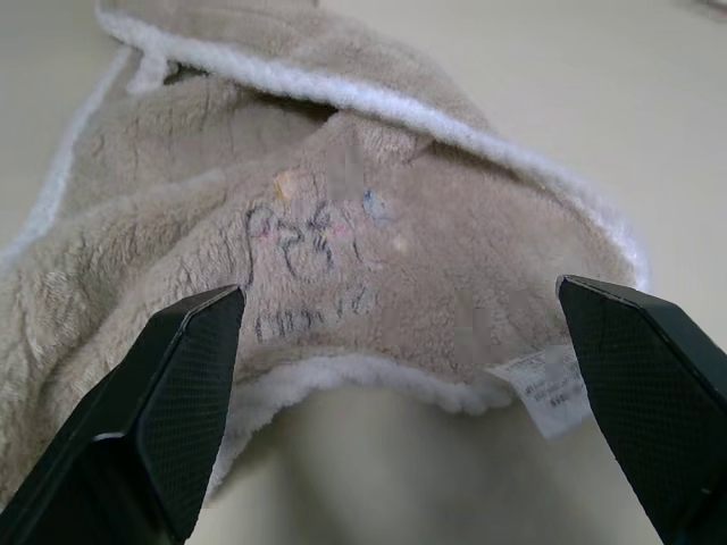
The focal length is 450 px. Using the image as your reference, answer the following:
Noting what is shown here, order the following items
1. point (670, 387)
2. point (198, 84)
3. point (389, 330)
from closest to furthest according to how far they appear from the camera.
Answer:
point (670, 387) → point (389, 330) → point (198, 84)

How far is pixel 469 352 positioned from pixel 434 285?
0.080 feet

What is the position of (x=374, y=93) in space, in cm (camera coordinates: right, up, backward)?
(0.6, 6.6, -16.4)

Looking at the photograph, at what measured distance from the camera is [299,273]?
136 mm

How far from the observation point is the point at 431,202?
0.163 m

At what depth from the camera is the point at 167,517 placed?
6.3 cm

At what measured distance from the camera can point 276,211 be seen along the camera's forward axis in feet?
0.472

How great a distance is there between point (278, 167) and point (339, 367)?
0.073 meters

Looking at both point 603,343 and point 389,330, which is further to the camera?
point 389,330

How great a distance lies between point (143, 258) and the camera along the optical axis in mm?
125

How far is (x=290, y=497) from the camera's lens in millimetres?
108

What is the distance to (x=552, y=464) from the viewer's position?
112 millimetres

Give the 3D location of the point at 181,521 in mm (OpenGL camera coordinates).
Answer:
(-26, -37, -66)

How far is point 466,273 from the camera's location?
14.7 centimetres

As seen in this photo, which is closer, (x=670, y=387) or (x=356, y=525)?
(x=670, y=387)

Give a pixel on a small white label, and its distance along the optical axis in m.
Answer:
[549,387], 0.115 m

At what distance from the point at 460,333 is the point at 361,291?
0.106 ft

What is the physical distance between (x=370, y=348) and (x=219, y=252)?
0.168 feet
